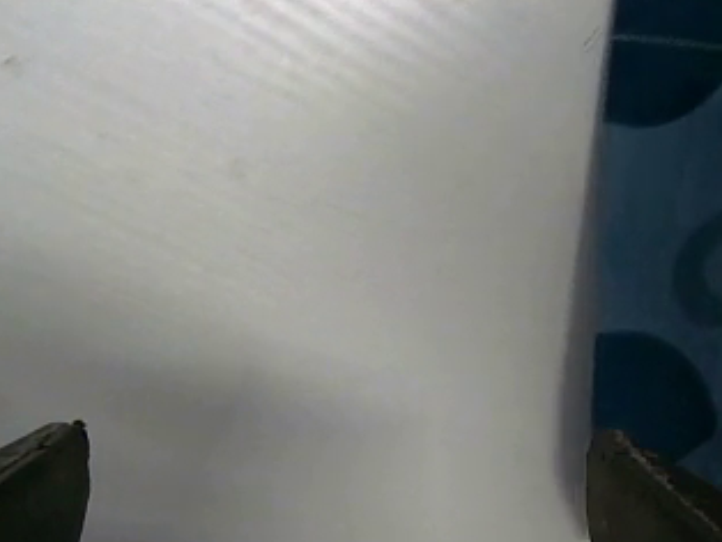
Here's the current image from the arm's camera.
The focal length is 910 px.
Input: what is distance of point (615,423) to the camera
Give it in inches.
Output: about 9.8 in
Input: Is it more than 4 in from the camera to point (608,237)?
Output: yes
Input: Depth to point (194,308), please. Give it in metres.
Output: about 0.223 m
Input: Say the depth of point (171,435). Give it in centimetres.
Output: about 22.8 cm
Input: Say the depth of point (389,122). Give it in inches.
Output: about 8.9 in
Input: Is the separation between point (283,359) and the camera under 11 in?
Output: yes
